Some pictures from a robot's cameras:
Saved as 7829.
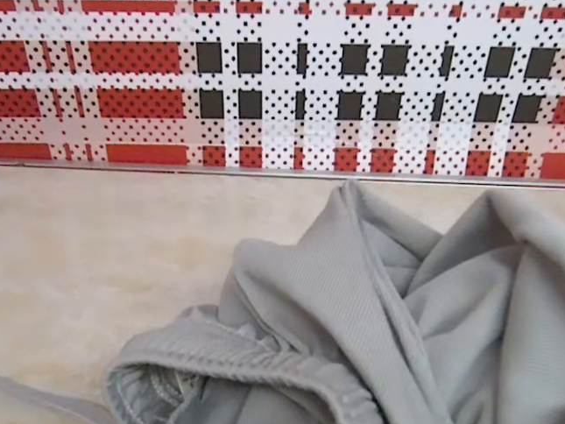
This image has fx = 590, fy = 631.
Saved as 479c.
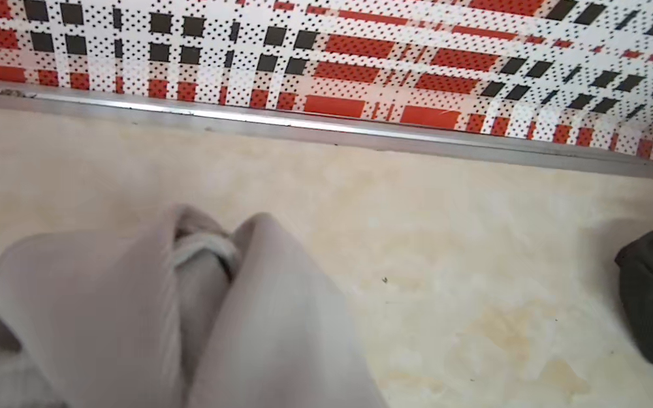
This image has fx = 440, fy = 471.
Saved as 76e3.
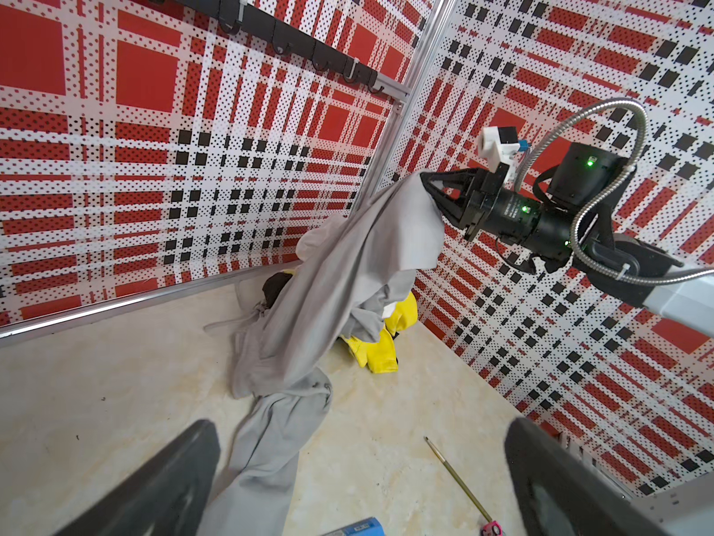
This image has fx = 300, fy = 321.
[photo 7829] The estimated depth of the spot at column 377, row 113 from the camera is 49.3 cm.
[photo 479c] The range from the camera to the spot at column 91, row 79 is 40.1 cm.
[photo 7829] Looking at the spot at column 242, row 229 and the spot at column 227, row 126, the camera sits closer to the spot at column 242, row 229.
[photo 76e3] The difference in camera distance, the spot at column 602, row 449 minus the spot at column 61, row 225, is 24.7 cm.
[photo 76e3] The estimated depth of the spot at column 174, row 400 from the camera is 43.7 cm.
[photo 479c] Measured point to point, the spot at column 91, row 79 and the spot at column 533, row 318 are 44.8 cm apart.
